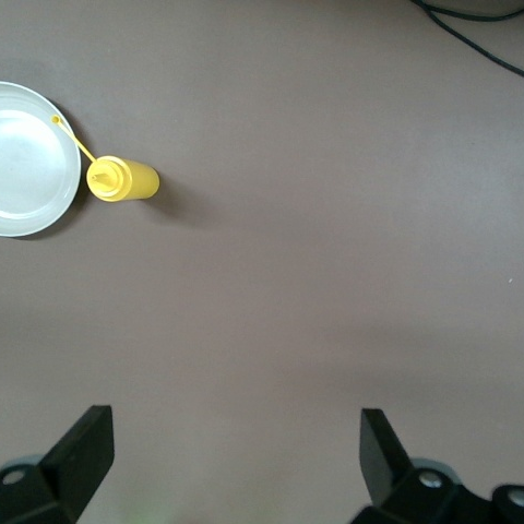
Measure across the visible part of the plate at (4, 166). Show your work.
Real size ≈ 19.8 cm
Edges: (2, 82), (2, 235)
Size in pixels = 235 - 82 = 153 px
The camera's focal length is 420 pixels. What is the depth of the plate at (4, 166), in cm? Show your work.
Depth = focal length * real size / size in pixels = 420 * 19.8 / 153 = 54.4 cm
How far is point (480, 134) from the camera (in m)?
0.59
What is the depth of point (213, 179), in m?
0.58
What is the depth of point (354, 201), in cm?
59.6
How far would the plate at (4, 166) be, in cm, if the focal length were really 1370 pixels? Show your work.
Depth = focal length * real size / size in pixels = 1370 * 19.8 / 153 = 177.3 cm
